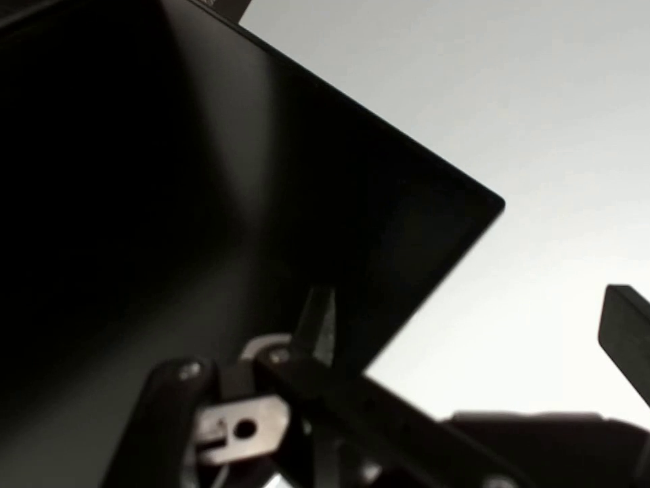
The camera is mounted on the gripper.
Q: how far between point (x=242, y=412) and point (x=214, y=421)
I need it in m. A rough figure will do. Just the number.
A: 0.01
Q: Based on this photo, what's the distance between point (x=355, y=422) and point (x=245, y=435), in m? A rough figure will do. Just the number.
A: 0.04
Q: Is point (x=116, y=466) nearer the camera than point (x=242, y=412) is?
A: yes
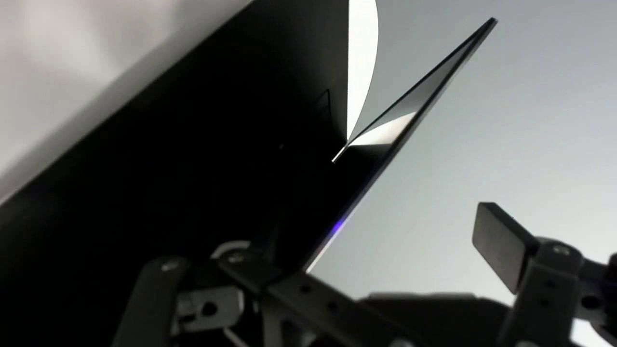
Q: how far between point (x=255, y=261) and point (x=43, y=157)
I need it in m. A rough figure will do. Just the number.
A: 0.10
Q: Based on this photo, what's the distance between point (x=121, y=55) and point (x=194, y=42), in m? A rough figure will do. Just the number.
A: 0.03
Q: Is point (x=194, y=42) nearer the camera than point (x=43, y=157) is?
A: no
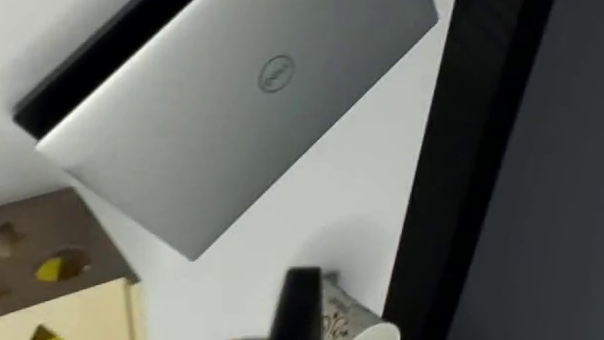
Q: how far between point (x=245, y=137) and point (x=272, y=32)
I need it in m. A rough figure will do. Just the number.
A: 0.10
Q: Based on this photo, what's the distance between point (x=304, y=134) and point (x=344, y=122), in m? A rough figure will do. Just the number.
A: 0.06
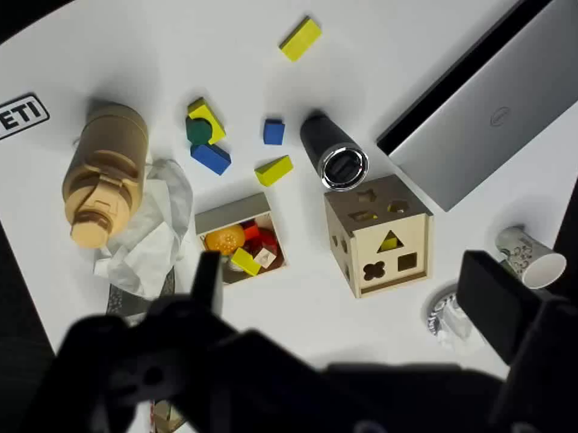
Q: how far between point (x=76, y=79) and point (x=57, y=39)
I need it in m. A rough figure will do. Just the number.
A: 0.05
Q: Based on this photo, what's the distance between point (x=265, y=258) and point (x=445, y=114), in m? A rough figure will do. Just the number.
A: 0.38
